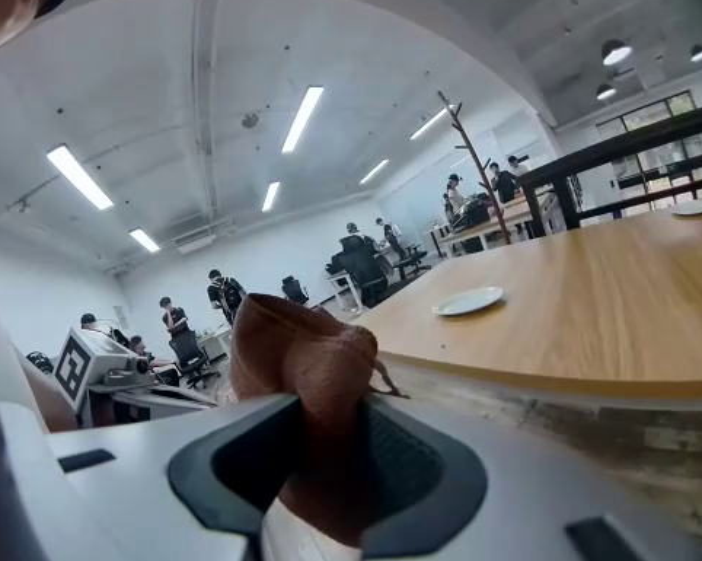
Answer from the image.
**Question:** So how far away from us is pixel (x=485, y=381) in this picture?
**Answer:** approx. 28.9 centimeters

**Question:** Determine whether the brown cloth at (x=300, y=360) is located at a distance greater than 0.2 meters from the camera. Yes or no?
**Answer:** no

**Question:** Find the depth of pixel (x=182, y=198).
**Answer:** approx. 342.8 centimeters

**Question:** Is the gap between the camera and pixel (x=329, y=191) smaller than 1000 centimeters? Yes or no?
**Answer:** yes

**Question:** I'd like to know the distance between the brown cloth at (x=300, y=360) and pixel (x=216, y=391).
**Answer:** approx. 357.0 centimeters

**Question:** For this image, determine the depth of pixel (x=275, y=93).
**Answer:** approx. 249.7 centimeters

